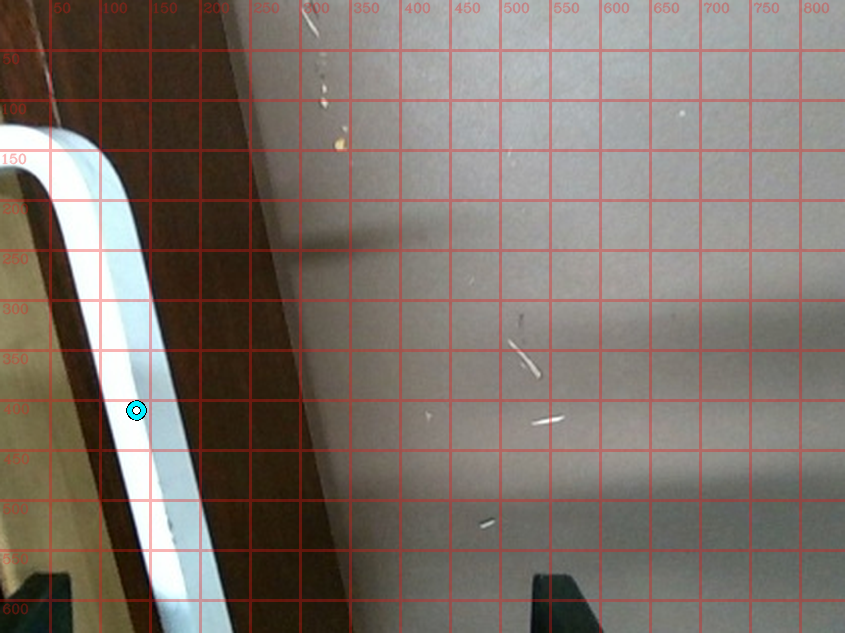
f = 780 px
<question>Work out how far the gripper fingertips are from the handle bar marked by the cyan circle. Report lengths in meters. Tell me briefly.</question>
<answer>Roughly 0.055 m.</answer>
